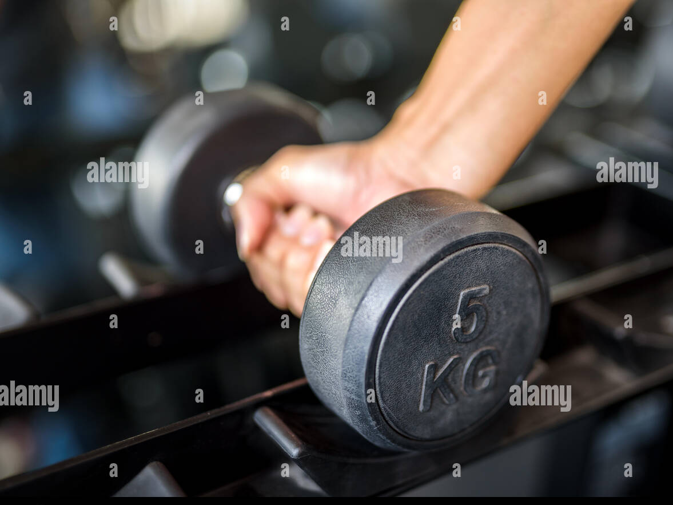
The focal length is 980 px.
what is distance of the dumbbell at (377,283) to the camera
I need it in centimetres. About 48.4 centimetres.
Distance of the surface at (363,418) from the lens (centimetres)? About 49.9 centimetres.
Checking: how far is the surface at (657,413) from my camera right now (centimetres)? About 71.9 centimetres.
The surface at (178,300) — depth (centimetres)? About 67.1 centimetres.
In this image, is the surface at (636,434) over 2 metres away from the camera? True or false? False.
